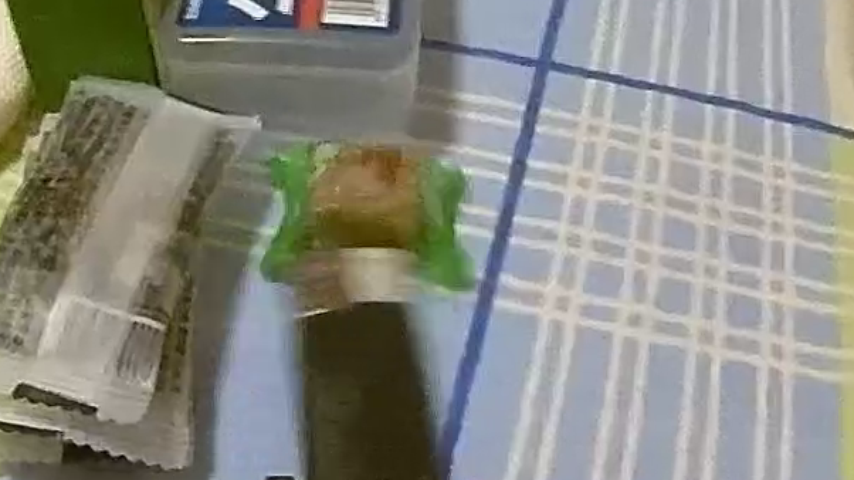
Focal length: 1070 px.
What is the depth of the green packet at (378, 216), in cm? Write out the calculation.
True span ≈ 3.6 cm
Opposite edges: (282, 211), (455, 220)
Span in pixels = sqrt((455 - 282)^2 + (220 - 211)^2) = 173 px
Distance = focal length * true span / span in pixels = 1070 * 3.6 / 173 = 22.3 cm
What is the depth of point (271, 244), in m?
0.217
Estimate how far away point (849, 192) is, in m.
0.231
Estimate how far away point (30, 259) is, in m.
0.183
